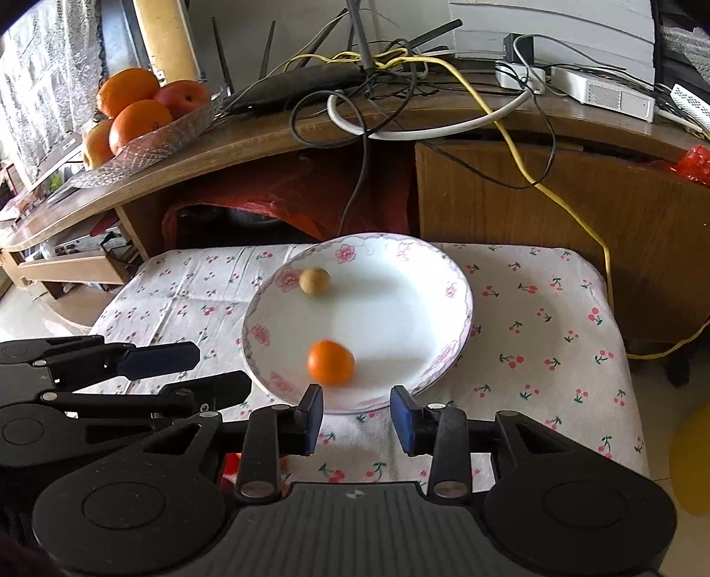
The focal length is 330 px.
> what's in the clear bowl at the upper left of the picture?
it's a pile of fruit.
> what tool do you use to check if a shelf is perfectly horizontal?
a spirit level
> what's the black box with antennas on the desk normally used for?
providing wi-fi
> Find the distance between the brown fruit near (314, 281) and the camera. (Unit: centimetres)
It's roughly 27.9 cm from the lens.
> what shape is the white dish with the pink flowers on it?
it's round.
